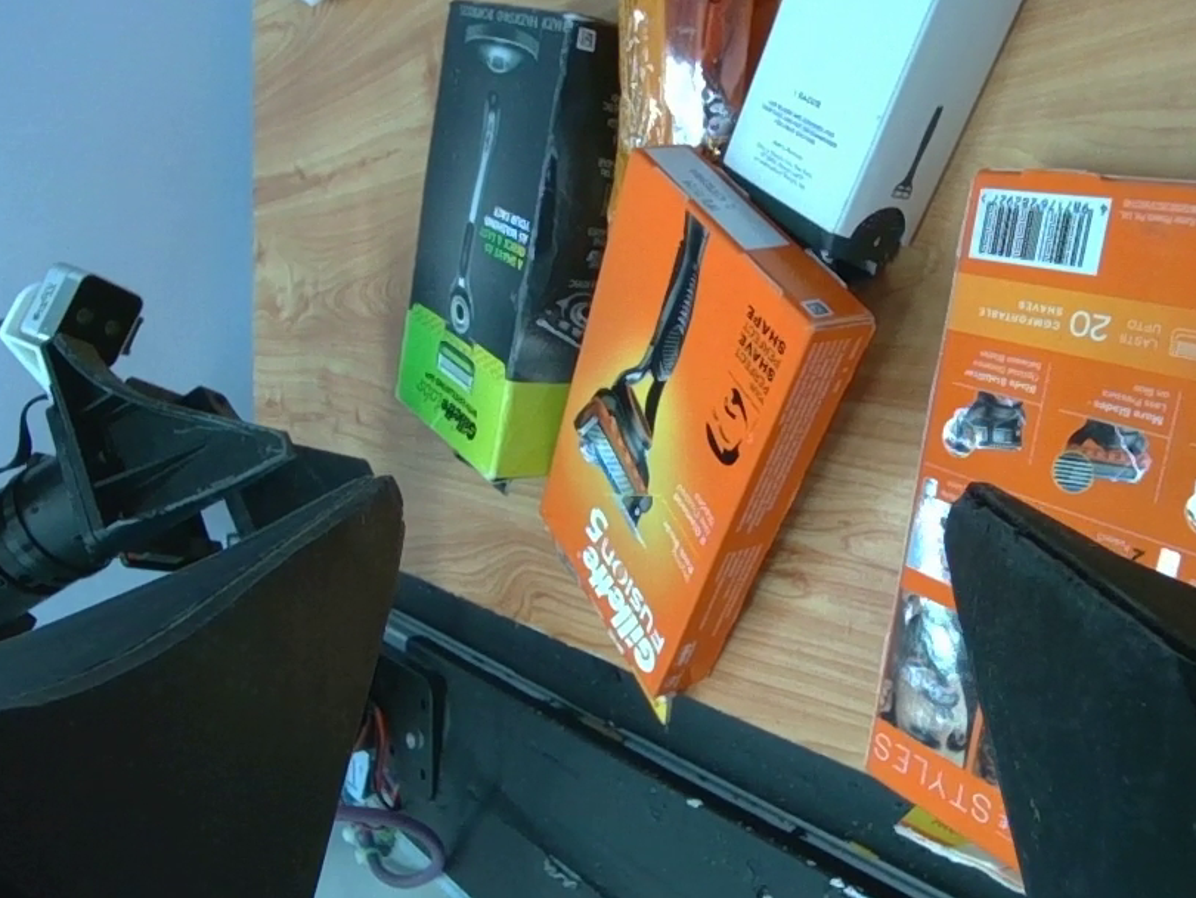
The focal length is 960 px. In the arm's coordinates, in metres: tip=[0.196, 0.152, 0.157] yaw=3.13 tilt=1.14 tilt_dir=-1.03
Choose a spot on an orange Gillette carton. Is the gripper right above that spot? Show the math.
Orange Gillette carton: pixel (733, 328)
Going straight down, the gripper lands at: (1060, 454)
Error right in the image ≈ -0.089 m
Error up in the image ≈ 0.035 m
Image right, in the arm's axes = (cos(yaw), sin(yaw)) = (cos(3.13), sin(3.13)) = (-1.000, 0.012)
Image up, in the arm's axes = (-sin(yaw), cos(yaw)) = (-0.012, -1.000)
Move = error right × image right + error up × image up = -0.089 × (-1.000, 0.012) + 0.035 × (-0.012, -1.000) = (0.089, -0.036) m
New position = tip + move = (0.196, 0.152) + (0.089, -0.036) = (0.285, 0.116) m
Length of the move = √(0.089² + (-0.036)²) = 0.096 m
Lined up (within 0.02 m)? 0.096 ≥ 0.02, so no
